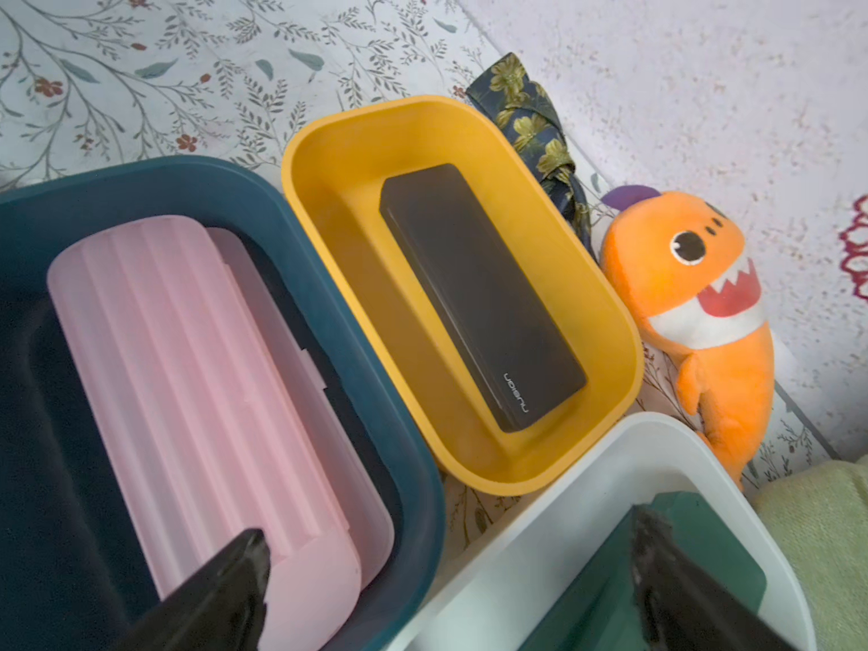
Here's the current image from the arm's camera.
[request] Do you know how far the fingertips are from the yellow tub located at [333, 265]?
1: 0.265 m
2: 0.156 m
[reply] 2
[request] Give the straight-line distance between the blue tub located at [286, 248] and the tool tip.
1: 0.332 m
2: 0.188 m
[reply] 2
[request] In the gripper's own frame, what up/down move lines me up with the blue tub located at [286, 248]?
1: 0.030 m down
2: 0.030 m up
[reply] 2
